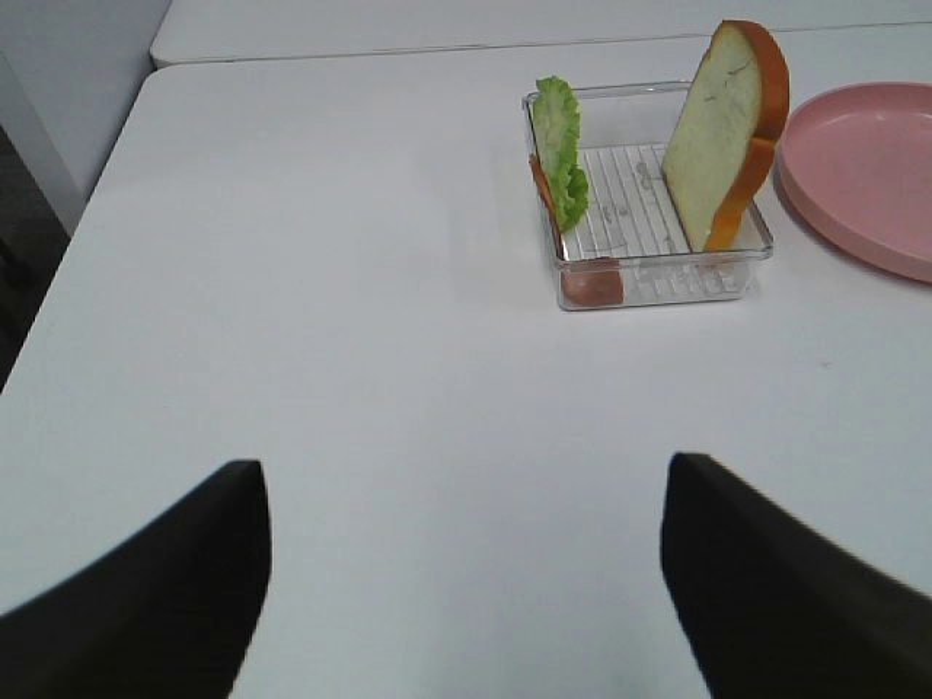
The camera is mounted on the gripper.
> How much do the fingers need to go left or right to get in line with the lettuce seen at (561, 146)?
The side offset from the fingertips to the lettuce seen at (561, 146) works out to 2.8 in right.
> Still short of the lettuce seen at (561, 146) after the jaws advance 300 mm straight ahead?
Yes.
